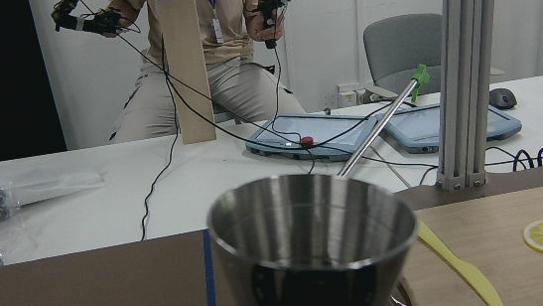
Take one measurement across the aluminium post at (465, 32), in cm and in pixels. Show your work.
Physical size ≈ 6.9 cm
Opposite edges: (443, 32), (492, 33)
Size in pixels = sqrt((492 - 443)^2 + (33 - 32)^2) = 49 px
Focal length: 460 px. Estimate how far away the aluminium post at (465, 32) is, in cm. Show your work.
Depth = focal length * physical size / size in pixels = 460 * 6.9 / 49 = 64.8 cm
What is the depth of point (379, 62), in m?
2.072
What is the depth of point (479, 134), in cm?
67.5
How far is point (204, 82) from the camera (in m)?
1.231
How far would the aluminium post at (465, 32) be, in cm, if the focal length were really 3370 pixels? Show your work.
Depth = focal length * physical size / size in pixels = 3370 * 6.9 / 49 = 474.6 cm
